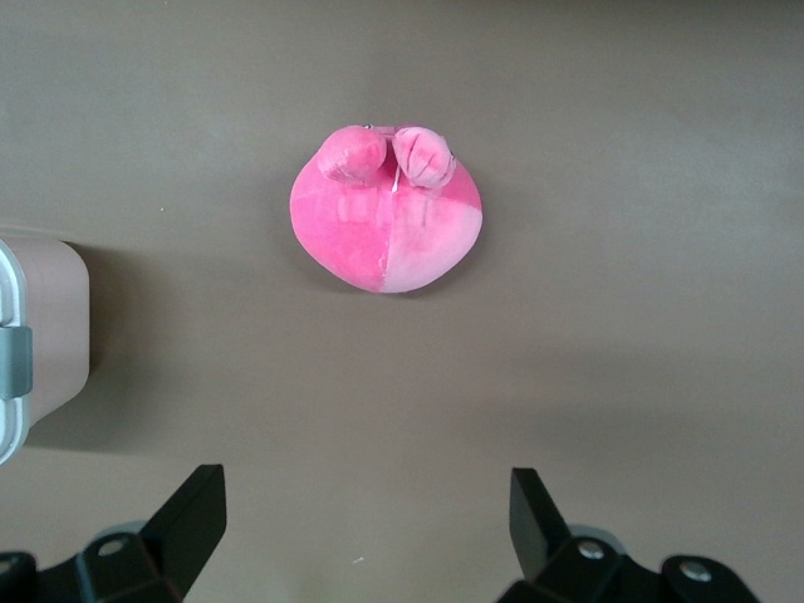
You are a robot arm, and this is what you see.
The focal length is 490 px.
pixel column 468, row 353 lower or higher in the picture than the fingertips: higher
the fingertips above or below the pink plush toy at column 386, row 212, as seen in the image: below
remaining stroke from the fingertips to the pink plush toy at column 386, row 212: 267 mm
